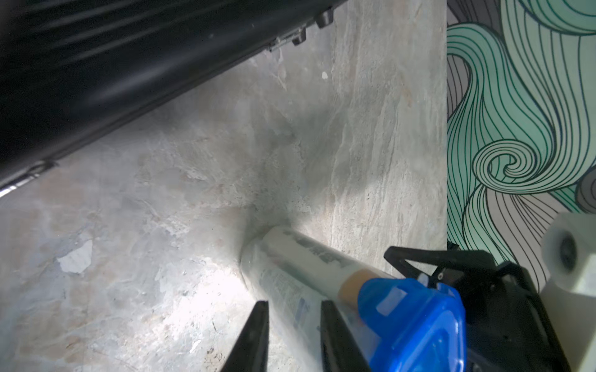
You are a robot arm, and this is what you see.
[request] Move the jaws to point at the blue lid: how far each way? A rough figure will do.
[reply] right by 0.06 m, down by 0.00 m
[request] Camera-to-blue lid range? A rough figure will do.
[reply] 0.09 m
